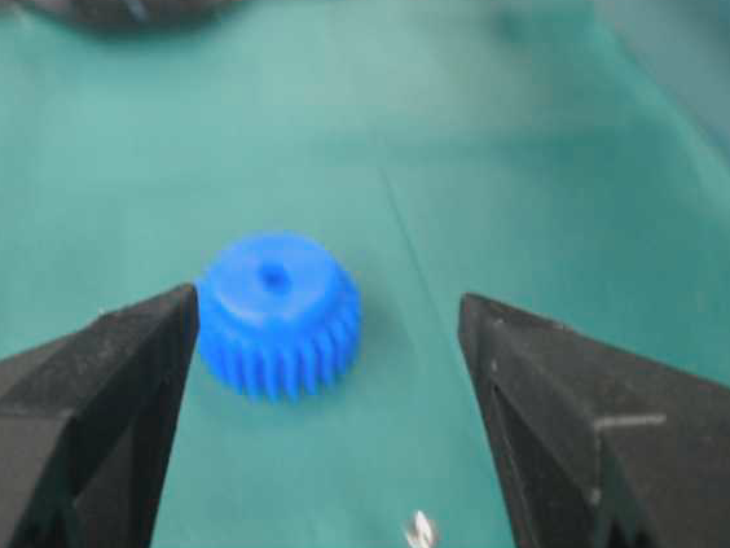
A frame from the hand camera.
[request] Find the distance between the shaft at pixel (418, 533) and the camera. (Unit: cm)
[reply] 34 centimeters
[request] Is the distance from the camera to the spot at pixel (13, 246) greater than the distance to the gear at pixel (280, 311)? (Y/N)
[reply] Y
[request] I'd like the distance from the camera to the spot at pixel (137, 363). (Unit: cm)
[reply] 12 centimeters
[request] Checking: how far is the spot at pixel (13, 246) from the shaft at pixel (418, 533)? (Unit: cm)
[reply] 28 centimeters
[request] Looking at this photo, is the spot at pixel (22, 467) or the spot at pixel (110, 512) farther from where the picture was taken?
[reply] the spot at pixel (110, 512)
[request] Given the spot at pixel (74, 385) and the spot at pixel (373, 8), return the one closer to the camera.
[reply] the spot at pixel (74, 385)
